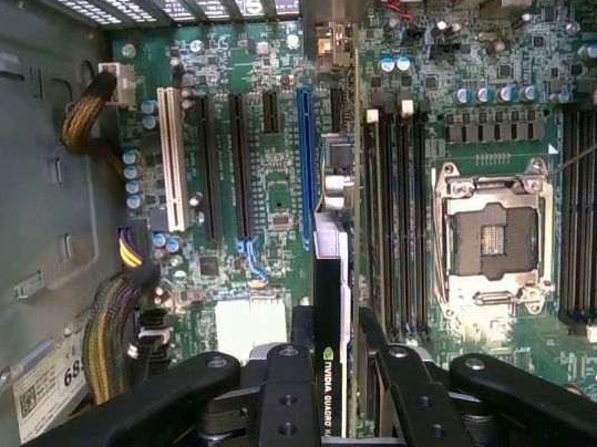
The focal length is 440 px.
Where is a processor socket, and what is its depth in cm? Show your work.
Location: (493, 220)
Edges: (491, 176), (496, 305)
Apparent span = sqrt((496 - 491)**2 + (305 - 176)**2) = 129 px
Real span ~ 8.3 cm
Depth = focal length * real span / apparent span = 440 * 8.3 / 129 = 28.3 cm
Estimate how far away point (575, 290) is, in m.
0.282
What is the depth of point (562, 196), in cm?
27.6
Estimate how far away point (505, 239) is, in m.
0.277
